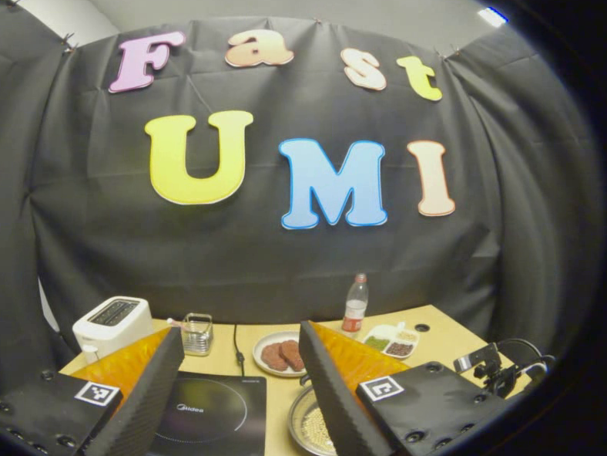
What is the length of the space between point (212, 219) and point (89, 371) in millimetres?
667

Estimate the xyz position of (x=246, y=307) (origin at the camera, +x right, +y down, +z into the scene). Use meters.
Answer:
(-0.174, 0.300, 0.759)

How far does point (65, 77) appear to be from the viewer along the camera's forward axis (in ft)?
1.45

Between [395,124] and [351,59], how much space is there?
0.37 m

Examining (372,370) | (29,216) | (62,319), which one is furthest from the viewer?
(62,319)

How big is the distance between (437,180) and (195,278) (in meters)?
0.94

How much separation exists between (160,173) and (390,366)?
0.77m

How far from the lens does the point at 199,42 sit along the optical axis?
667 mm

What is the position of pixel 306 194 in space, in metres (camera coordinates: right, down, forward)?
(0.013, -0.114, 0.753)

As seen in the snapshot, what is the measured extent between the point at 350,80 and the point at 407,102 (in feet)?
0.86

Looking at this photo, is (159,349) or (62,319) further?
(62,319)

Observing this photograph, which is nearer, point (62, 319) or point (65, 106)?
point (65, 106)

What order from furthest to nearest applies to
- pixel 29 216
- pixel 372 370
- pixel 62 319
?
pixel 62 319 > pixel 29 216 > pixel 372 370

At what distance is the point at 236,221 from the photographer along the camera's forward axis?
0.71 m

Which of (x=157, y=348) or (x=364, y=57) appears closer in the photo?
(x=157, y=348)

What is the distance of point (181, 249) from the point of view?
0.69m

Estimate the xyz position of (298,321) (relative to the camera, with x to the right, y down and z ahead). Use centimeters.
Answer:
(0.0, 36.4, 80.2)

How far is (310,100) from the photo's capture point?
75.0cm

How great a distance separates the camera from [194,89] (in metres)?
0.66

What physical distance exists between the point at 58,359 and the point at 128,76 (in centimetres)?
131.6

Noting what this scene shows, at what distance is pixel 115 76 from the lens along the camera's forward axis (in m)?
0.56

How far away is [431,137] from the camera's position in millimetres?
855

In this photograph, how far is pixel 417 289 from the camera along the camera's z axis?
0.84 metres
